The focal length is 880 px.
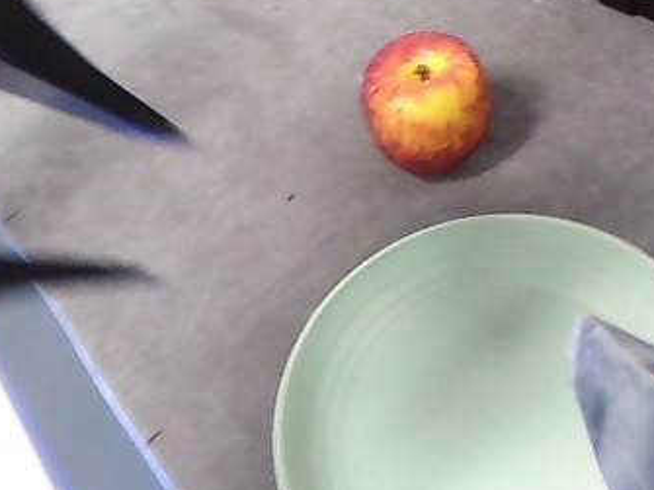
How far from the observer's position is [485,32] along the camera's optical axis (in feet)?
1.809

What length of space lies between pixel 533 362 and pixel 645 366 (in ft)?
1.034

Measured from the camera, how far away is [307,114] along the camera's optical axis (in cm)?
56.5

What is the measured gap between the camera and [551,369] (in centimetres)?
42.2

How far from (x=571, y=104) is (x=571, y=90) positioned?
0.033ft

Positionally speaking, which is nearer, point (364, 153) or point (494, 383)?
point (494, 383)

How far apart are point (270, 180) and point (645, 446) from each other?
1.437 feet

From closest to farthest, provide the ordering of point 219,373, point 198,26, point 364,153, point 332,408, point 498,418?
point 498,418, point 332,408, point 219,373, point 364,153, point 198,26

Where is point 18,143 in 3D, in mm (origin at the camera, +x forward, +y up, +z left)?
(646, 76, 232)

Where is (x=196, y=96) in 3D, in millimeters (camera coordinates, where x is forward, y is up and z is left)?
(609, 104, 92)

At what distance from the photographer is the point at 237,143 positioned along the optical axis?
1.875ft

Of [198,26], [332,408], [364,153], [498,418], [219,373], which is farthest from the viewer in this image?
[198,26]

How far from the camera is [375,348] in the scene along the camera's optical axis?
0.457 m

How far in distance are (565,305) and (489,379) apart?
52 mm

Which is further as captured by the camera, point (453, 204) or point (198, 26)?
point (198, 26)

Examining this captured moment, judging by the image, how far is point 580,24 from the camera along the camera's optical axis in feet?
1.734

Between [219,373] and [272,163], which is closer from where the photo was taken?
[219,373]

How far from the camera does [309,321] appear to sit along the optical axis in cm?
45.0

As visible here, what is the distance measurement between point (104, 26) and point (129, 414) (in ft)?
1.144

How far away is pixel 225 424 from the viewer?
46.2 cm

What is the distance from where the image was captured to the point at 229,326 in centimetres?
49.5

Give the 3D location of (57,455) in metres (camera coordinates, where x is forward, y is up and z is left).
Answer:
(0.494, -0.117, 0.150)
